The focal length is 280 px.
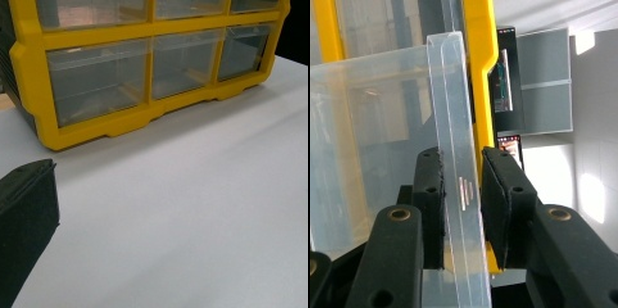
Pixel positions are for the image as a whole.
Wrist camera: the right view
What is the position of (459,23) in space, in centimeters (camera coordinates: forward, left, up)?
(16.6, 0.3, 7.8)

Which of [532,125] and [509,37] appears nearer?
[509,37]

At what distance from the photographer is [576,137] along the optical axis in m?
3.15

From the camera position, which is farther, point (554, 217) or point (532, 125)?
point (532, 125)

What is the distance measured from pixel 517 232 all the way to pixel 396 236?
3.5 cm

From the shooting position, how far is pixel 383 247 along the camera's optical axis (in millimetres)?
59

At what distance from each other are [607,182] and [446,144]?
303.4cm

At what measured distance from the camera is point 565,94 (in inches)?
74.95

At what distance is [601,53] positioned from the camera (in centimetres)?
237.6

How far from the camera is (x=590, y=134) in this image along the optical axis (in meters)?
2.85

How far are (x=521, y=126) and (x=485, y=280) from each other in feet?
5.43

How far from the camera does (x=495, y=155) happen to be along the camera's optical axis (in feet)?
0.33

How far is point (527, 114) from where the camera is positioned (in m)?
1.93

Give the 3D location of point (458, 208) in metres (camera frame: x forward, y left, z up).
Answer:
(0.090, 0.002, -0.018)

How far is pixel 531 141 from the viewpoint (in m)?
3.44

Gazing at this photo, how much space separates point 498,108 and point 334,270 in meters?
1.67

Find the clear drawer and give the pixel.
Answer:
(362, 143)

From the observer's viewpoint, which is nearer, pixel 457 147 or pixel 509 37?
pixel 457 147
